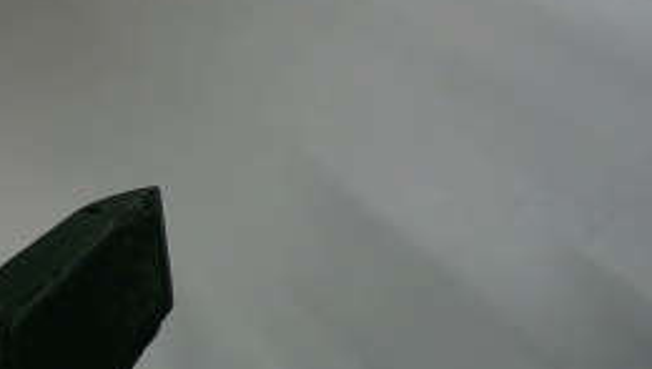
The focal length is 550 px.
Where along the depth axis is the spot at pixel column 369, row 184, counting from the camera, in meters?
About 0.140 m from the camera.

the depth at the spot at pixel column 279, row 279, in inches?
Somewhere near 5.2 in.

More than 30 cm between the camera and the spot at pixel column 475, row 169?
no

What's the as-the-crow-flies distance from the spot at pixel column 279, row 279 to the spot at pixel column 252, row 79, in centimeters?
The distance is about 6.4 cm.

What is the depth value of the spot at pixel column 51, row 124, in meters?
0.172 m or so.

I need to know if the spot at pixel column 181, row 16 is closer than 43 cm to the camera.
yes

